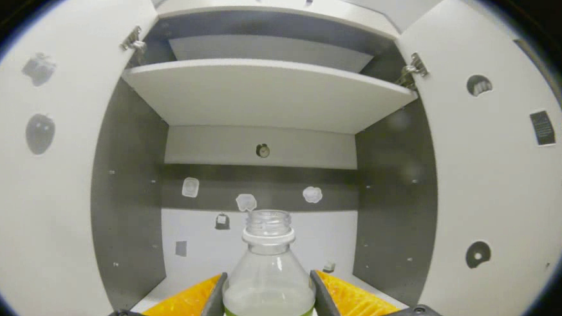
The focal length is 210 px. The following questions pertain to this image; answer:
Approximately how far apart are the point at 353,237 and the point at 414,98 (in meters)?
0.390

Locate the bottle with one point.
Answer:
(268,307)

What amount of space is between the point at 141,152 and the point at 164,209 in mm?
169

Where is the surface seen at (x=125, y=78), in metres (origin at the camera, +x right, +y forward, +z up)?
(-0.229, 0.223, 0.148)

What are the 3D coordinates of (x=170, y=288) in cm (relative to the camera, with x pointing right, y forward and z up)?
(-24.3, 31.8, -31.8)

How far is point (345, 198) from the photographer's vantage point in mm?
485

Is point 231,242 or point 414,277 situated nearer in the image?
point 414,277

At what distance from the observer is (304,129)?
51.5 centimetres

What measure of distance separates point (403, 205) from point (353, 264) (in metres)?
0.250

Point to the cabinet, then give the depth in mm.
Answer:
[259, 96], 354 mm

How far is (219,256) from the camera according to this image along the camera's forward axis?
39.7 centimetres

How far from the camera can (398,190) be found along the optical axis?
0.341 meters

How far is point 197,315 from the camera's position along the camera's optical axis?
0.069 m

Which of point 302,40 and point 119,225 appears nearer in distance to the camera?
point 119,225

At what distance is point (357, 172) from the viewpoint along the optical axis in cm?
50.6

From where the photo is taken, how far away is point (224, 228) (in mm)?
417

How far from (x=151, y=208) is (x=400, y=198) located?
0.490 metres

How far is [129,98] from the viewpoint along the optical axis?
0.251 metres

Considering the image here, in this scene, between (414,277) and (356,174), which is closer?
(414,277)
